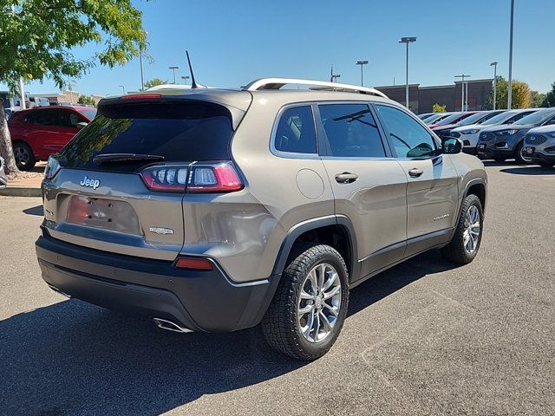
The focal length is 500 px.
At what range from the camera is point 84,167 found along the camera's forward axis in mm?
3197

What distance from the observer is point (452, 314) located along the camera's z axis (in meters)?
4.12

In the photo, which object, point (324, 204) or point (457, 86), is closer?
point (324, 204)

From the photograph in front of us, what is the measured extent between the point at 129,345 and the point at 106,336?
0.85 feet

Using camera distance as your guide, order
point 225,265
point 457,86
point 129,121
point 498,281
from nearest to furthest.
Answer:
point 225,265, point 129,121, point 498,281, point 457,86

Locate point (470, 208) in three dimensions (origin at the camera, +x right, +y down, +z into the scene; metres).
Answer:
(2.06, 0.00, 5.38)

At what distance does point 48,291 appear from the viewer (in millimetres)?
4766

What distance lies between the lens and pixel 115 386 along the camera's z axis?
122 inches

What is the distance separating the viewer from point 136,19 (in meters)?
12.0

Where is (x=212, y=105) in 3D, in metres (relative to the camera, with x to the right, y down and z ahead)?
(-0.39, -0.62, 3.03)

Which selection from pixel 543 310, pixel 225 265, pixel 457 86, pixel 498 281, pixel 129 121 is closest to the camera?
pixel 225 265

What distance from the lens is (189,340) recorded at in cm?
375

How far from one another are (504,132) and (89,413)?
15.2 m

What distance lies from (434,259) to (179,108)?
3725 millimetres

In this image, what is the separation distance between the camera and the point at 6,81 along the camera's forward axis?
38.7ft

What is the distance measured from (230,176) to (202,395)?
1322 mm

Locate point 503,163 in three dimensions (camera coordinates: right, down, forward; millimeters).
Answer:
(7314, -1446, 16328)

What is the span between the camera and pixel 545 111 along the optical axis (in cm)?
1575

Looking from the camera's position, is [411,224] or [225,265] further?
[411,224]

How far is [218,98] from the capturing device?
3.06 m

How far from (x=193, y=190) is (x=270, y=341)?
3.73 feet

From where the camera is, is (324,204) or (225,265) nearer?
(225,265)

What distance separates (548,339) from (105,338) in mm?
3237
